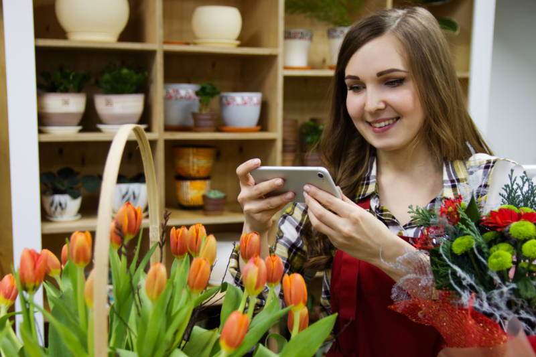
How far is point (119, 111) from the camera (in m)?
2.061
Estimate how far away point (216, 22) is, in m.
2.158
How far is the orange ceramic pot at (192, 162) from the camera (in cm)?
225.8
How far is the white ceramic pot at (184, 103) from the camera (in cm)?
220.9
